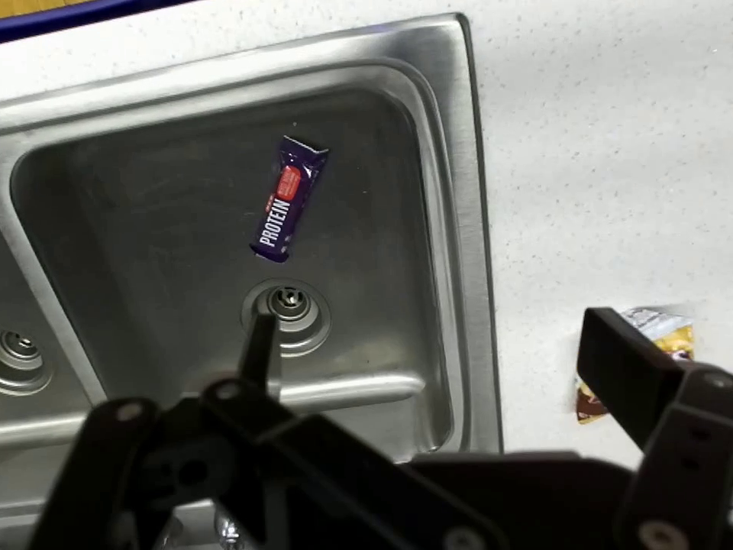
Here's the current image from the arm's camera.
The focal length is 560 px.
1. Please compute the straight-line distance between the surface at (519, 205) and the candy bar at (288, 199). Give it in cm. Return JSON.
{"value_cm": 24.2}
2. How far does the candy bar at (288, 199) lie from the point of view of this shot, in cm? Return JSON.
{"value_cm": 60.0}
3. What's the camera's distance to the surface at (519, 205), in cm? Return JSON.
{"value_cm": 49.2}
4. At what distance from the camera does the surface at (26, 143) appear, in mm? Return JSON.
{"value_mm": 444}
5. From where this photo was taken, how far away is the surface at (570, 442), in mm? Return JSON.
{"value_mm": 631}
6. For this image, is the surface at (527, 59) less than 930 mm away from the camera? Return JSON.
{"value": true}
